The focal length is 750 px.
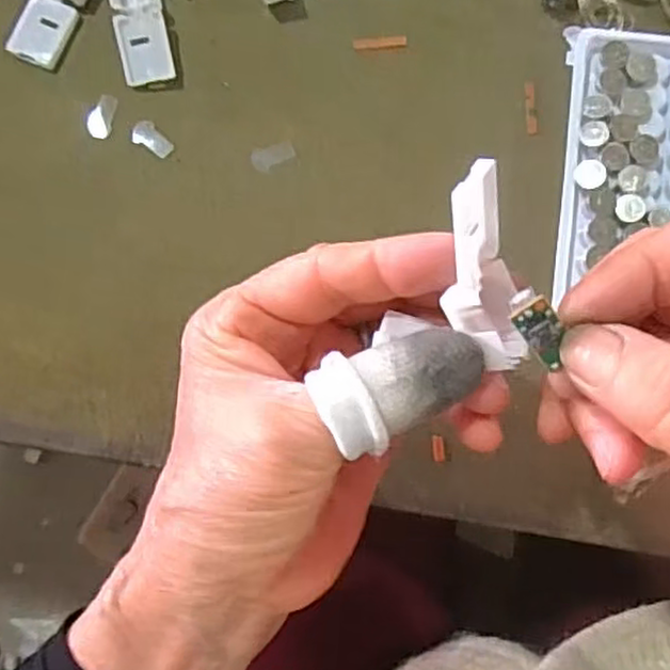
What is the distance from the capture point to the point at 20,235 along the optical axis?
0.311m

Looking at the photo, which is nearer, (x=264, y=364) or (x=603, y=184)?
(x=264, y=364)

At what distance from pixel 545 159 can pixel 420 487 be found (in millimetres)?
140

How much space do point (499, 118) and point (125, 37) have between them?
154mm

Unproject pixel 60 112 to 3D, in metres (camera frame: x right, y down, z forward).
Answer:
(-0.110, -0.090, 0.315)

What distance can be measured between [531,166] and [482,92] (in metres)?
0.038

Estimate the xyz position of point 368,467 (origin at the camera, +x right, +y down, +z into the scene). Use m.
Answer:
(0.011, 0.042, 0.236)

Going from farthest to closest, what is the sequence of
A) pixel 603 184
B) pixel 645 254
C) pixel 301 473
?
pixel 603 184
pixel 301 473
pixel 645 254

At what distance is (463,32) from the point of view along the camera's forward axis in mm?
307

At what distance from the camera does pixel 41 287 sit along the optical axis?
1.011 ft

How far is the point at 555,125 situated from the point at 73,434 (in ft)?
0.745

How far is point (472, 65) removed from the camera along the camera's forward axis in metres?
0.305

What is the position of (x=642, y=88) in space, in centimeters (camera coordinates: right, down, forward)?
(12.1, -9.8, 28.4)

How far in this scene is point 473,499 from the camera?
11.32 inches

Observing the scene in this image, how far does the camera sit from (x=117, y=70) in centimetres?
31.2

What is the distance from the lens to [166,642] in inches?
8.69

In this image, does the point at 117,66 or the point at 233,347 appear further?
the point at 117,66

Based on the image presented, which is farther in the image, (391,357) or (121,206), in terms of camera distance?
(121,206)

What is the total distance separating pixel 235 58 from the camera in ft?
1.020

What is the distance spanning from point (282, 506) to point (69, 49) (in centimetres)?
22.0

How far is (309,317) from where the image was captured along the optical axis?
0.216 m

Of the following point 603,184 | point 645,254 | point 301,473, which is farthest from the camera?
point 603,184

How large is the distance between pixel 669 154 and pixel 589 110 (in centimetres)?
3.6
